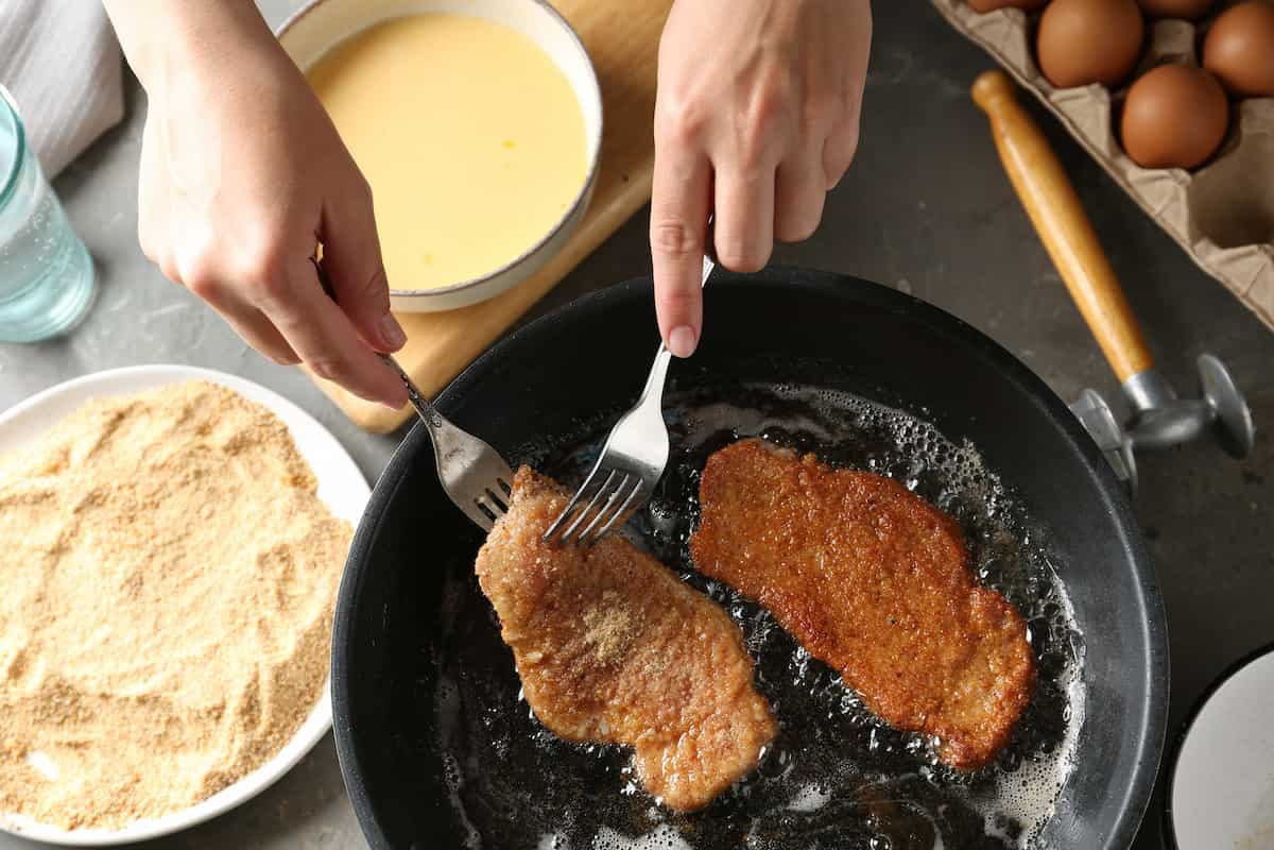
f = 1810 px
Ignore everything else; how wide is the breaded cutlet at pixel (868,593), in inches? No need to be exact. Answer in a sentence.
To fit around the breaded cutlet at pixel (868,593), the fingers should spread 3 in.
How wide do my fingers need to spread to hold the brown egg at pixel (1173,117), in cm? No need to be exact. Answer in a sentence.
To grasp the brown egg at pixel (1173,117), the gripper must open about 4 cm.
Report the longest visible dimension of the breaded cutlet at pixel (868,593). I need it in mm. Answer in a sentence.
In the real world, the longest dimension of the breaded cutlet at pixel (868,593) is about 141 mm.
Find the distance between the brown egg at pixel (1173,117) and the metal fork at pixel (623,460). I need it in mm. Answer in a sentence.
A string stretched from the brown egg at pixel (1173,117) to the metal fork at pixel (623,460) would measure 244 mm.
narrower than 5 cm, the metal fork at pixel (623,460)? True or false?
true
